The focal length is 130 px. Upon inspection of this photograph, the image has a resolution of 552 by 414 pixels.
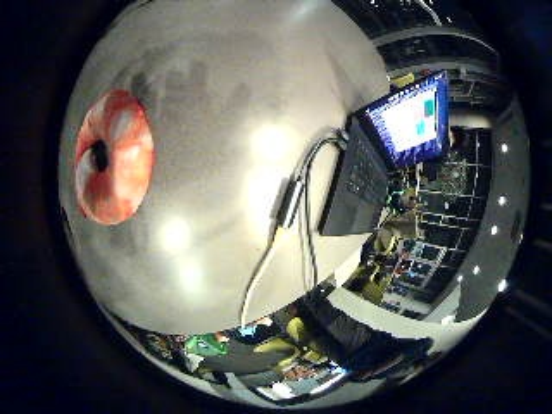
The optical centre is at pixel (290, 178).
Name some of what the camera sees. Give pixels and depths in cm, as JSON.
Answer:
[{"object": "grey table", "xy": [225, 128], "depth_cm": 12.0}]

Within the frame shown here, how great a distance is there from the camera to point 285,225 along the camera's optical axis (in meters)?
0.152

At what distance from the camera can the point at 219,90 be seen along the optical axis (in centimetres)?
11.1

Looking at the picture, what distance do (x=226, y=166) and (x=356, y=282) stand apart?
2.849 m

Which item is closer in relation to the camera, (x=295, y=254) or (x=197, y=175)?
(x=197, y=175)

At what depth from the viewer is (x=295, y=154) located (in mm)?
178

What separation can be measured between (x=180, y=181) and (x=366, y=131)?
35.3 cm

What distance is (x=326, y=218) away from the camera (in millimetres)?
209

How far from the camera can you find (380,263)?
208.4 centimetres

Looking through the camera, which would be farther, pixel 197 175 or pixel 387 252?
pixel 387 252

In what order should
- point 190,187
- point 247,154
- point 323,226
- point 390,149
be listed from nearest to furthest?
point 190,187 → point 247,154 → point 323,226 → point 390,149

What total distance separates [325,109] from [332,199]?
15.7 centimetres

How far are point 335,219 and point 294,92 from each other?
0.223m

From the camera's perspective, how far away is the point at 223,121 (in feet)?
0.388

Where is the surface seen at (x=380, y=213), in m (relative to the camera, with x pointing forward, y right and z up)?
(0.413, 0.326, -0.148)

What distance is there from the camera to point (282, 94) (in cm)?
15.7

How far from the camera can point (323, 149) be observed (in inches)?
8.36

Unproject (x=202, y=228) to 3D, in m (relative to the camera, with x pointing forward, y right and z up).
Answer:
(0.111, -0.094, -0.058)
